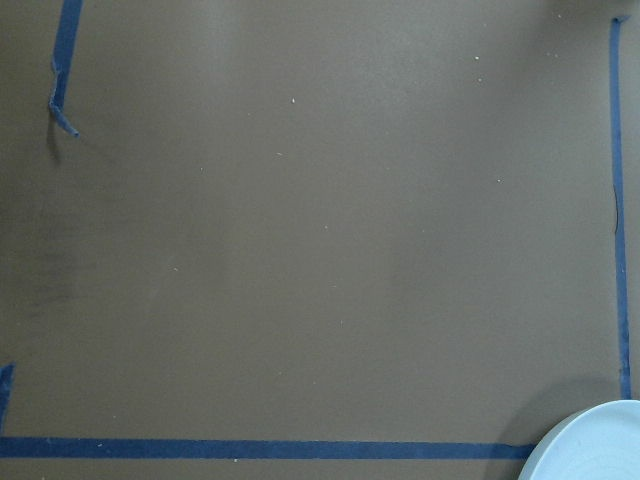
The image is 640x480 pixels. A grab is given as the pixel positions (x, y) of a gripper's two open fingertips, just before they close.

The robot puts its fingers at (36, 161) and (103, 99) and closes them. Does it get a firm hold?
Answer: Yes

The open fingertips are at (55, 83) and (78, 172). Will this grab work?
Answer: No

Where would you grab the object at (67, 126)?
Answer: [[44, 141], [88, 114]]

